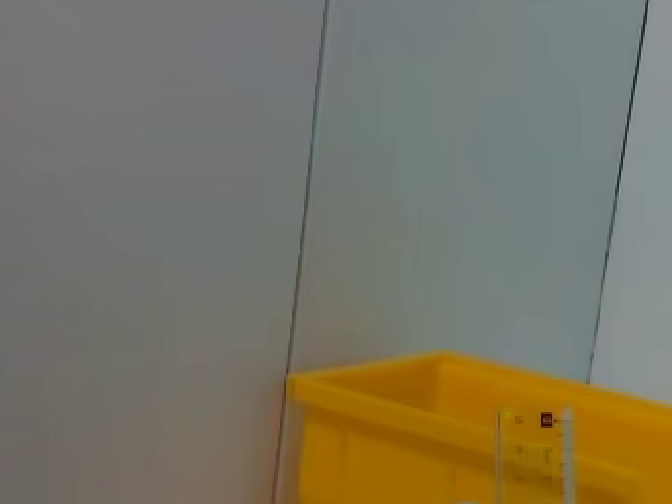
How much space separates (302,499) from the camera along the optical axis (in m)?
0.578

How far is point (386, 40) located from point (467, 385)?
19.3 cm

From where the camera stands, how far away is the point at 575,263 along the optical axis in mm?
880

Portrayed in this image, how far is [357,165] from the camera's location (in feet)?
2.053

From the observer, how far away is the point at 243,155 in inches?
21.63

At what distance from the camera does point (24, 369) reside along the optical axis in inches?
18.33

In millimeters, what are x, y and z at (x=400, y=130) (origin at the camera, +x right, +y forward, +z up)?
(35, 654, 66)

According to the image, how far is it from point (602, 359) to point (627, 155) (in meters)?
0.161

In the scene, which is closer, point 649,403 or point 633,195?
point 649,403

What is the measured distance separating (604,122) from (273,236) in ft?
1.279

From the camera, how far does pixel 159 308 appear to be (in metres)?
0.520

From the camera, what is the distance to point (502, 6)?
725 mm

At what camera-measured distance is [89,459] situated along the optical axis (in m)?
0.500

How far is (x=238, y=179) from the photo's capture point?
1.803 ft

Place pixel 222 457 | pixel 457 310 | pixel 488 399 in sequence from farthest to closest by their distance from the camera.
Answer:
pixel 457 310
pixel 488 399
pixel 222 457

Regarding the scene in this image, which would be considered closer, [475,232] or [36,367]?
[36,367]

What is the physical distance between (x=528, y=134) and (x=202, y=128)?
0.314 metres

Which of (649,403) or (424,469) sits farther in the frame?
(649,403)

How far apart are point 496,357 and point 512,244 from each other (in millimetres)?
78

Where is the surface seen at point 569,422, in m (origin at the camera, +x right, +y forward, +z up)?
(0.079, 0.400, -0.058)

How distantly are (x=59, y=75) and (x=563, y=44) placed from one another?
0.434 metres

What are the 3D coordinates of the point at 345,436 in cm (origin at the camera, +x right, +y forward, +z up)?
(0.5, 55.7, -8.7)

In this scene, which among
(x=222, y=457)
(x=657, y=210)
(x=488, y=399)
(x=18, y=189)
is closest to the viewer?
(x=18, y=189)
